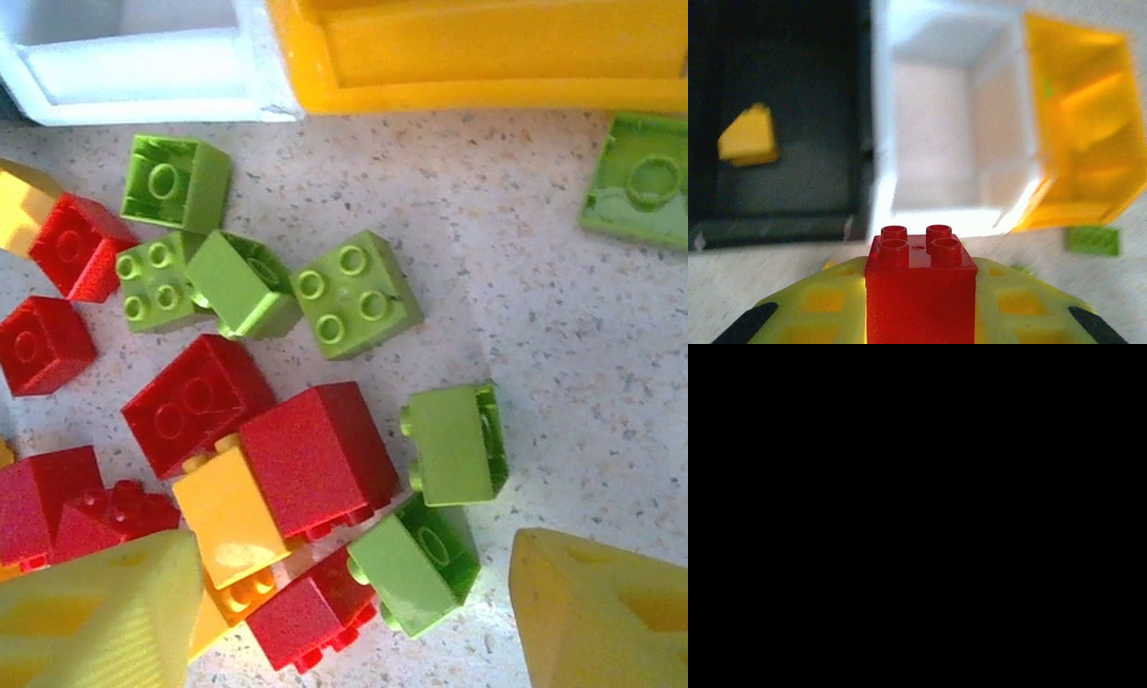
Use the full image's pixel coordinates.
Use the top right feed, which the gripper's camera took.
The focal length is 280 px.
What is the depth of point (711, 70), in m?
0.20
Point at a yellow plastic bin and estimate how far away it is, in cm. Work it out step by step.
Pixel: (1068, 208)
Edges: (1078, 224), (1090, 29)
Apparent span = sqrt((1090 - 1078)^2 + (224 - 29)^2) = 195 px
Actual span ≈ 17.8 cm
Depth = focal length * actual span / apparent span = 280 * 17.8 / 195 = 25.6 cm
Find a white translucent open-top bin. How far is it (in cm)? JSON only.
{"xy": [939, 215], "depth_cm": 21.2}
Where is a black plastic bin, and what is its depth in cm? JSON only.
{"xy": [781, 226], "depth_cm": 18.2}
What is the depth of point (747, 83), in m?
0.23
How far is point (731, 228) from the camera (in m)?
0.17
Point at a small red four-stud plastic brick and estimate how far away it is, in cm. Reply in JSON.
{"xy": [918, 283], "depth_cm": 7.0}
